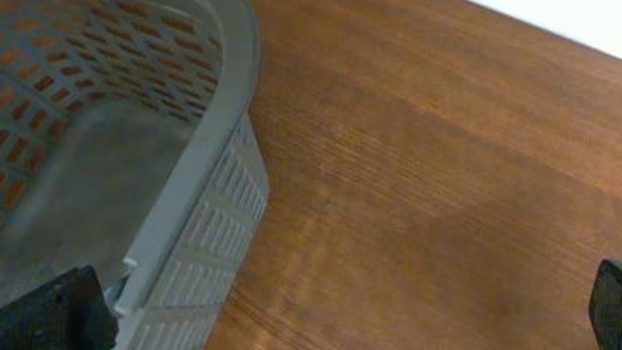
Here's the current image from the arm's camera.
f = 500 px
Operator: From the tips of the fingers, how far forward along the approach axis is the grey basket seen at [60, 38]?
Options: 34.5 cm | 12.1 cm | 20.4 cm | 58.3 cm
Robot: 34.5 cm
Operator: teleop check: sideways distance from claw to the grey basket?
Options: 25.6 cm to the left | 25.6 cm to the right
Robot: 25.6 cm to the left
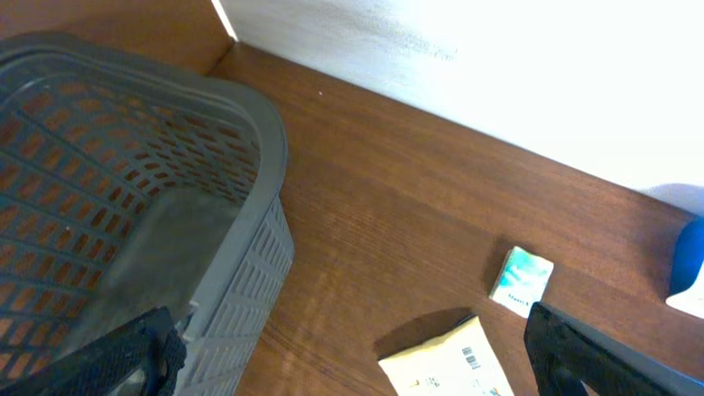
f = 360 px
Operator: From the tips of the fingers, how far forward along the approach axis is the grey basket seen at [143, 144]?
Options: 299.6 cm | 145.7 cm | 70.8 cm | 34.5 cm
Robot: 34.5 cm
Operator: teleop check: sideways distance from claw to the grey basket?
Options: 25.6 cm to the left | 25.6 cm to the right
Robot: 25.6 cm to the left
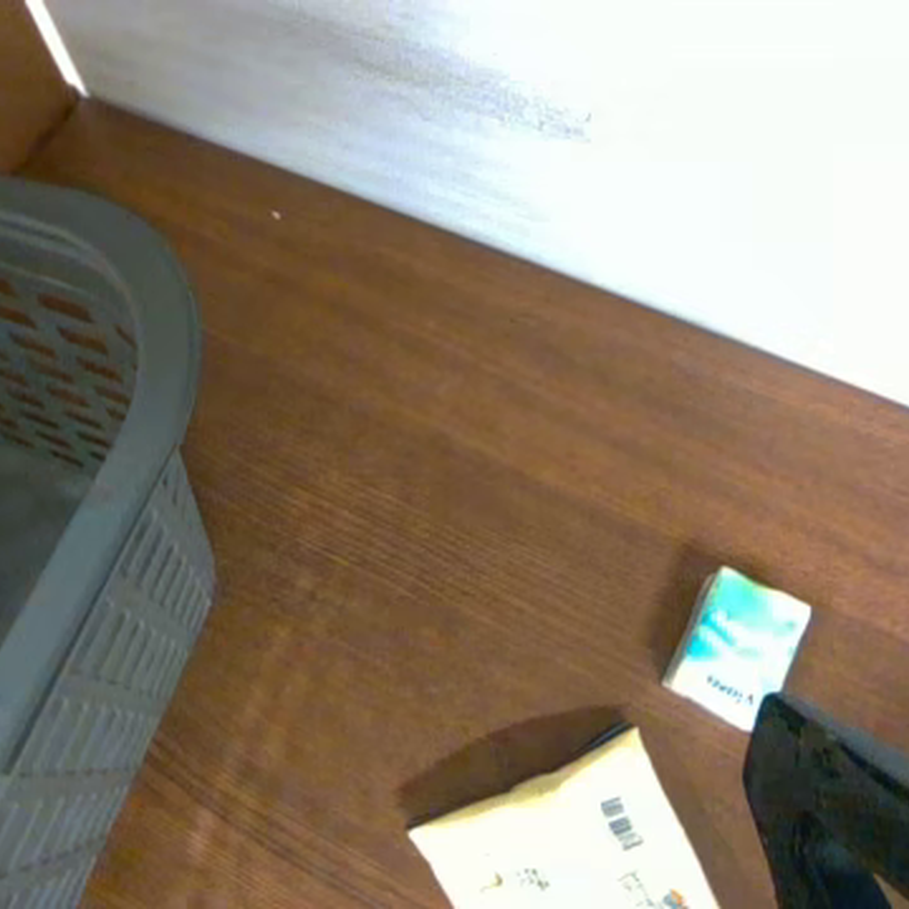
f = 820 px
Operator: From the tips of the fingers, how far forward along the approach axis is the pale yellow pouch?
Options: 22.0 cm | 36.2 cm
Robot: 22.0 cm
Operator: teleop check: sideways distance from claw to the small teal packet?
Options: 22.3 cm to the left | 22.3 cm to the right
Robot: 22.3 cm to the right
